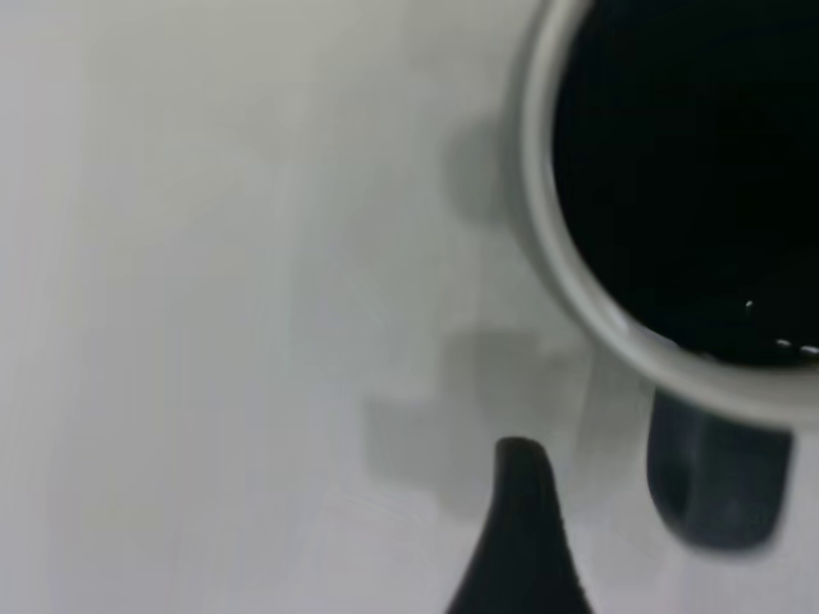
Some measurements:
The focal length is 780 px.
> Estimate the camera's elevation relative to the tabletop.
About 8.9 inches.
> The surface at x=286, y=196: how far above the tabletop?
About 0.0 inches.
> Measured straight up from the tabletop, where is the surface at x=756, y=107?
About 1.2 inches.
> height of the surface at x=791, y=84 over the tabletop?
About 1.2 inches.
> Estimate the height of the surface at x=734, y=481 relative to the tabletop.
About 0.7 inches.
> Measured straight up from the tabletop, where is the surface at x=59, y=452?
About 0.0 inches.
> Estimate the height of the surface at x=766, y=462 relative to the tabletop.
About 0.7 inches.
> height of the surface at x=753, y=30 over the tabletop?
About 1.2 inches.
